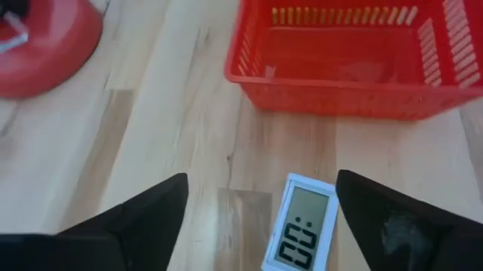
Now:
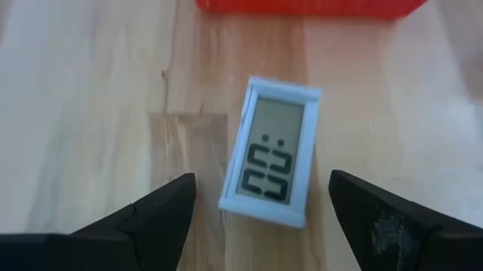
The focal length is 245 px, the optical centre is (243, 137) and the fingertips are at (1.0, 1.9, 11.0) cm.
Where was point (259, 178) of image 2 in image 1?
[291, 249]
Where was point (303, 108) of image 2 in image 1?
[328, 199]
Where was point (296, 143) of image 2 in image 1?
[320, 226]
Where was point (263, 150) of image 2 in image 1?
[296, 229]
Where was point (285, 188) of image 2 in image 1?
[310, 260]
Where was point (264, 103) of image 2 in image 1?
[299, 192]
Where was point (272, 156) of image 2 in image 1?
[302, 234]
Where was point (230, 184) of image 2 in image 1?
[271, 252]
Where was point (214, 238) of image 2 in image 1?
out of view
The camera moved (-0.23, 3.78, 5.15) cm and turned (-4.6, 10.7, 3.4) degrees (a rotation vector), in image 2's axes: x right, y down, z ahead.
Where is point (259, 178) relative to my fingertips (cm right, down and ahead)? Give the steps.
Match in image 1: (291, 249)
Lens distortion: small
Corrected for the turn = (291, 249) rotated by (4.6, -10.7, -3.4) degrees = (249, 222)
Disparity in y = 222 - 178 = 44 px
Pixels from centre = 222 - 137 = 85 px
Depth = (focal length * move down - pixels from centre * move ahead) / disparity = (245 * 3.78 - 85 * 5.15) / 44 = (926.1 - 437.75) / 44 = 488.35 / 44 = 11.1 cm
Right of the camera = (x - centre x) * depth / focal length = (259 - 243) * 11.1 / 245 = 0.7 cm
Down from the camera = (y - centre y) * depth / focal length = (178 - 137) * 11.1 / 245 = 1.9 cm
Offset = (right, down, depth) - fingertips = (0.7, 1.9, 11.1) - (1.0, 1.9, 11.0) = (-0.3, 0.0, 0.1) cm
Would the fingertips close on that exact spot? yes
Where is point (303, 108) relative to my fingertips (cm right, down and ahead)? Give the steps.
Match in image 1: (328, 199)
Lens distortion: small
Corrected for the turn = (328, 199) rotated by (4.6, -10.7, -3.4) degrees = (281, 173)
Disparity in y = 173 - 108 = 65 px
Pixels from centre = 173 - 137 = 36 px
Depth = (focal length * move down - pixels from centre * move ahead) / disparity = (245 * 3.78 - 36 * 5.15) / 65 = (926.1 - 185.4) / 65 = 740.7 / 65 = 11.4 cm
Right of the camera = (x - centre x) * depth / focal length = (303 - 243) * 11.4 / 245 = 2.8 cm
Down from the camera = (y - centre y) * depth / focal length = (108 - 137) * 11.4 / 245 = -1.3 cm
Offset = (right, down, depth) - fingertips = (2.8, -1.3, 11.4) - (1.0, 1.9, 11.0) = (1.8, -3.2, 0.4) cm
Would the fingertips close on that exact spot? no
